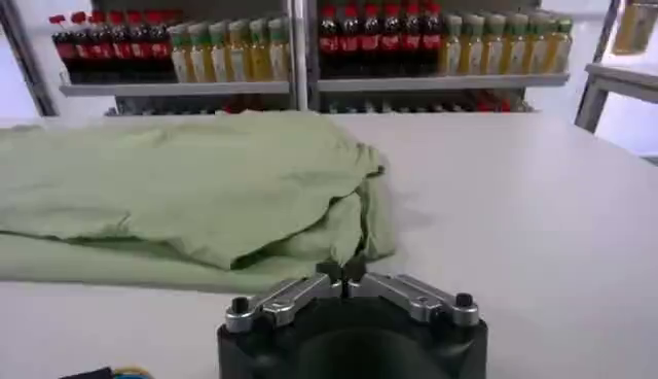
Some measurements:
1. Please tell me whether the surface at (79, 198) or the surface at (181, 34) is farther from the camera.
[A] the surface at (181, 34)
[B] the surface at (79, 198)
A
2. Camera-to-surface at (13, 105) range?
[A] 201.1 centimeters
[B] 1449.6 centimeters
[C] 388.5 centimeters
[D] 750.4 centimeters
A
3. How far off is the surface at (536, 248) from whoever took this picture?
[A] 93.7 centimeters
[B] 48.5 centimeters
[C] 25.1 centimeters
C
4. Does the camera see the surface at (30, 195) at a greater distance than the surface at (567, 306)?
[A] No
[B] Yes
B
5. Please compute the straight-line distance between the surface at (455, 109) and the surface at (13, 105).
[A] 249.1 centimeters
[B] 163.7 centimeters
A
